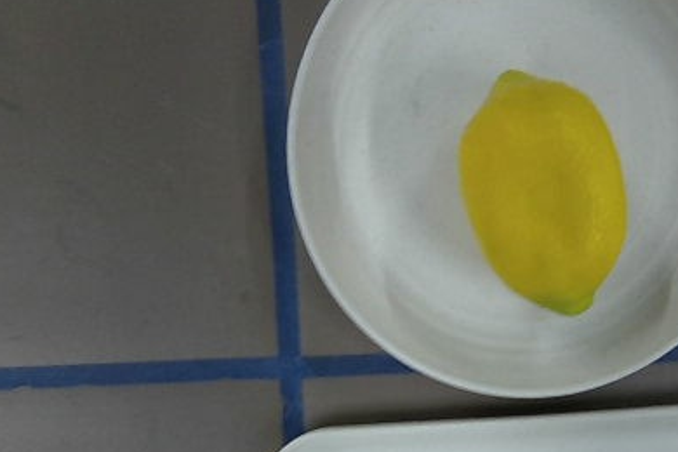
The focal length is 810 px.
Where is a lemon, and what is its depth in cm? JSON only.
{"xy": [543, 190], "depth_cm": 28.9}
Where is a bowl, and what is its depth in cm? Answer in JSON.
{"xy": [612, 7], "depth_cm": 33.3}
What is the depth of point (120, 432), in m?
0.360
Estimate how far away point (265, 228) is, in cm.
34.7
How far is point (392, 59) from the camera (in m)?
0.331
